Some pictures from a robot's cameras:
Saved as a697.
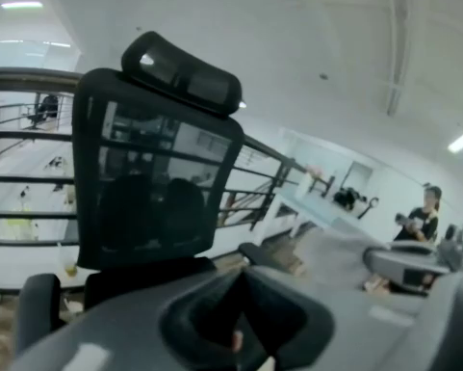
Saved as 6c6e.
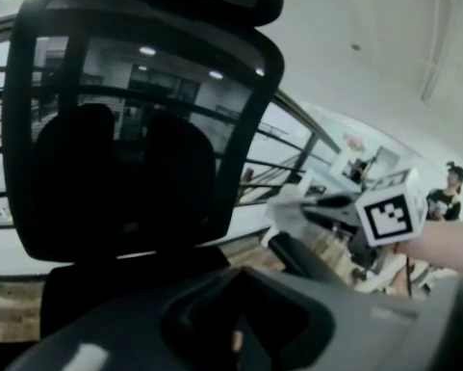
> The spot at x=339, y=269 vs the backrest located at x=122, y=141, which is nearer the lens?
The backrest located at x=122, y=141.
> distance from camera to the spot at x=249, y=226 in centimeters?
113.2 centimeters.
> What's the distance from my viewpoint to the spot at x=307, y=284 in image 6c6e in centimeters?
6.4 centimeters.
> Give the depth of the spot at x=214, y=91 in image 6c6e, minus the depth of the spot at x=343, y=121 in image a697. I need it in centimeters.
-269.1 centimeters.
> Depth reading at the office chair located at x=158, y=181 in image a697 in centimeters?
38.2 centimeters.
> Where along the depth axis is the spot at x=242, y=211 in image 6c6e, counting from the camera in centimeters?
125.7 centimeters.
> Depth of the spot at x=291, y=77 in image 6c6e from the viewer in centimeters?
334.6 centimeters.
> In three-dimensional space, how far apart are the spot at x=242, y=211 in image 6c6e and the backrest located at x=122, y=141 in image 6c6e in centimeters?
114.0 centimeters.
